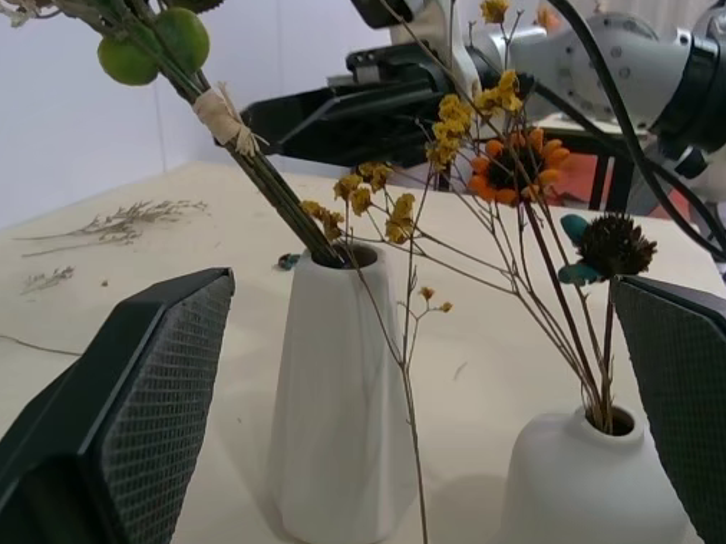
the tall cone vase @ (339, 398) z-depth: 0.25 meters
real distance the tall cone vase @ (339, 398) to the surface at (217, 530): 0.11 meters
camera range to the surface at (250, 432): 0.36 meters
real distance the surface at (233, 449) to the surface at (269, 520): 0.06 meters
